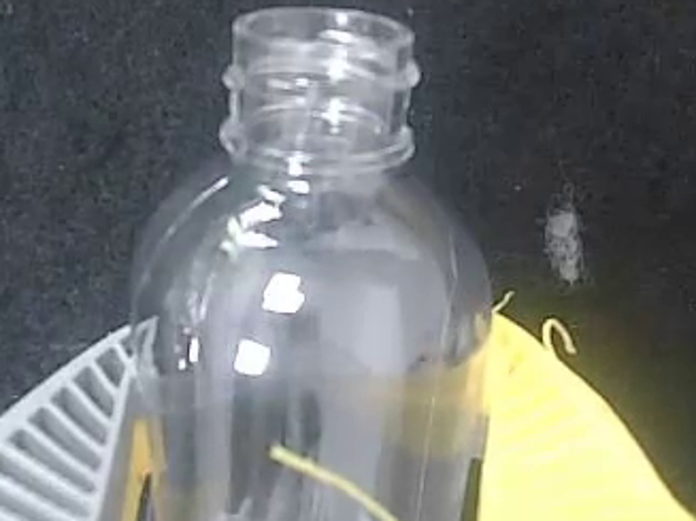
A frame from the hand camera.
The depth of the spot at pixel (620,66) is 17.3 cm.
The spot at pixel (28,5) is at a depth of 16.7 cm.
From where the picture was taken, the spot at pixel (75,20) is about 16.8 cm away.
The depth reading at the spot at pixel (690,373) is 18.1 cm.
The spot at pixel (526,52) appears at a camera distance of 17.2 cm.
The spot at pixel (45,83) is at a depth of 16.9 cm.
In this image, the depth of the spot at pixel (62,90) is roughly 16.9 cm.
